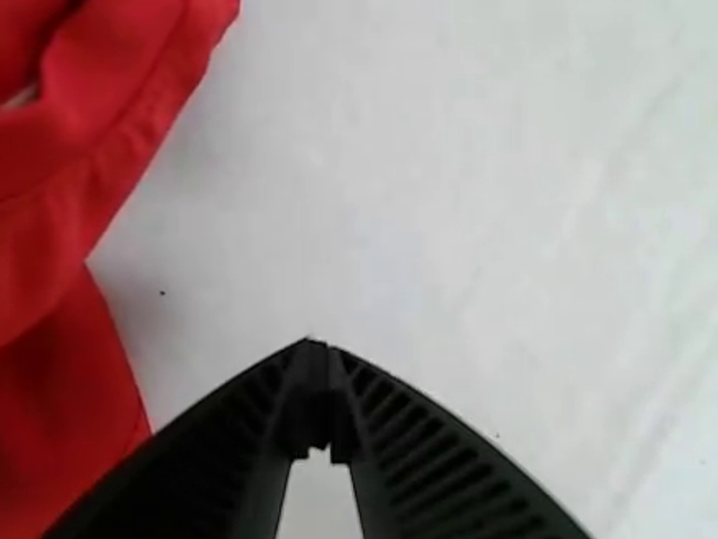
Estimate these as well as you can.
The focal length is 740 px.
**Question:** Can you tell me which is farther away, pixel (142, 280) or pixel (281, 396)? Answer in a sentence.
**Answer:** Pixel (142, 280), it's more distant.

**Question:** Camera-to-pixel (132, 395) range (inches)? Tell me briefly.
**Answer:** 6.5 inches or so.

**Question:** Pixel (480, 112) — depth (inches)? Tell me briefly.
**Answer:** Close to 5.7 inches.

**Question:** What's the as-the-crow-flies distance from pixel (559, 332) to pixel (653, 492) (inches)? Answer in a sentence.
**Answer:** My estimate is 2.1 inches.

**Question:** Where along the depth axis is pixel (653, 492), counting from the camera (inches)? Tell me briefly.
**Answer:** Estimated at 7.3 inches.

